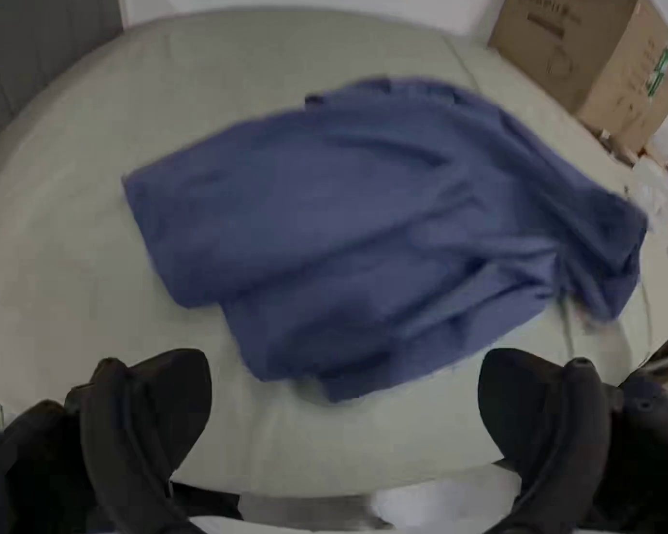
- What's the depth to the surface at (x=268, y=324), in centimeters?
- It's about 16.2 centimeters away.
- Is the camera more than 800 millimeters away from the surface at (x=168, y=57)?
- no
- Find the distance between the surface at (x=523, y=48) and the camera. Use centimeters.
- Approximately 59.0 centimeters.
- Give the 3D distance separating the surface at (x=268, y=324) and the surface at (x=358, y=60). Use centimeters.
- Approximately 45.0 centimeters.
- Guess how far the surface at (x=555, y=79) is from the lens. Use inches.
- About 20.2 inches from the camera.
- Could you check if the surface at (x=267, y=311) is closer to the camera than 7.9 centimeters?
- no
